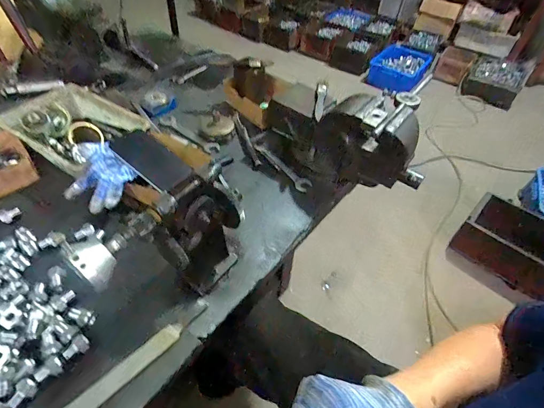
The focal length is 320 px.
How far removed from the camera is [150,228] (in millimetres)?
355

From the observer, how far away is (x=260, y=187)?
24.82 inches

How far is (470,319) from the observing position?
1.236 meters

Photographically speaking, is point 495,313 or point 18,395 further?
point 495,313

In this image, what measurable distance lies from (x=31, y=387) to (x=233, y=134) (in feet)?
1.764

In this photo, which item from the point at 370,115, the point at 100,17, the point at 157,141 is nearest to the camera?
the point at 370,115

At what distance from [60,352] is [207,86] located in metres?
0.705

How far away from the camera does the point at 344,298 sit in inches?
46.91

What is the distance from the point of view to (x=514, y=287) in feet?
4.066

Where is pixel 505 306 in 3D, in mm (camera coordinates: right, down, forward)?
(890, 393, 1228)

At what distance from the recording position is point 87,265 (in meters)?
0.297

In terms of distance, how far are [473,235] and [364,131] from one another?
943mm

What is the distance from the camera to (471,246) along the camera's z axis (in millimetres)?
1249

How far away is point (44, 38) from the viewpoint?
2.978 feet

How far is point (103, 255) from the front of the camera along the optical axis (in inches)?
12.21

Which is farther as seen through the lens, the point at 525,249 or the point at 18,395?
the point at 525,249

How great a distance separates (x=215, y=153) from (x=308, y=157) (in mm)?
199

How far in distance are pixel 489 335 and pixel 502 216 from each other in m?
1.110

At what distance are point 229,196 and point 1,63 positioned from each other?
1699 mm

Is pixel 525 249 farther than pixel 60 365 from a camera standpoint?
Yes

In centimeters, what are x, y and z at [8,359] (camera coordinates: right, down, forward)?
(-30.3, 17.9, 37.1)

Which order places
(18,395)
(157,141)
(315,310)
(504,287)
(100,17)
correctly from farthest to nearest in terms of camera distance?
(504,287) > (315,310) > (100,17) > (157,141) > (18,395)

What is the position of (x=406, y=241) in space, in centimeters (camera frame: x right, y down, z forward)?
(54.9, 15.1, 131.0)
